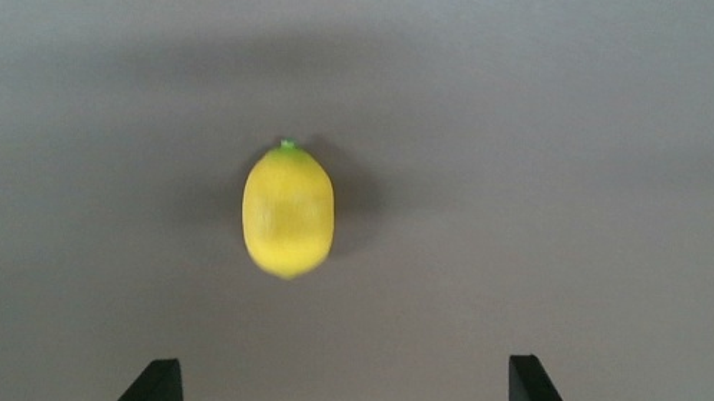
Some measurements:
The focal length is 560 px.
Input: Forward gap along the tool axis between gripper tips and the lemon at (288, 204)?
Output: 0.195 meters more.
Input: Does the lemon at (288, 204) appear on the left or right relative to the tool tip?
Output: From what I can see, left.
